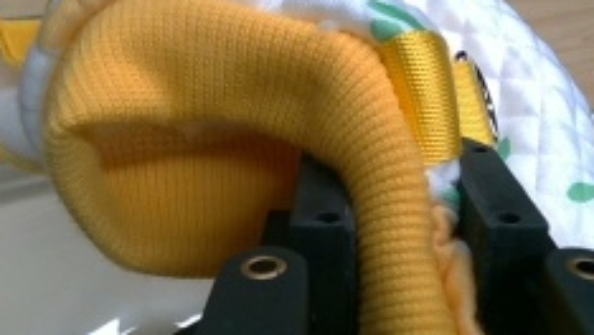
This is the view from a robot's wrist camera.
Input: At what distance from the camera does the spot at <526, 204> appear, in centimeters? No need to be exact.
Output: From where the picture was taken, the spot at <526, 204> is about 8 cm away.
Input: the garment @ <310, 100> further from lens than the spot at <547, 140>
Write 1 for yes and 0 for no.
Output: 0
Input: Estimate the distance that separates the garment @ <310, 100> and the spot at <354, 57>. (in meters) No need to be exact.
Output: The vector from the garment @ <310, 100> to the spot at <354, 57> has a length of 0.01 m.
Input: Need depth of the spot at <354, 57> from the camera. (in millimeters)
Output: Seen from the camera, the spot at <354, 57> lies at a depth of 82 mm.
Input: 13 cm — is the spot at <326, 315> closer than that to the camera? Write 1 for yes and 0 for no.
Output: 1
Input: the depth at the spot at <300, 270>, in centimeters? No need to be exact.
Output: From the viewpoint of this photo, the spot at <300, 270> is 7 cm away.
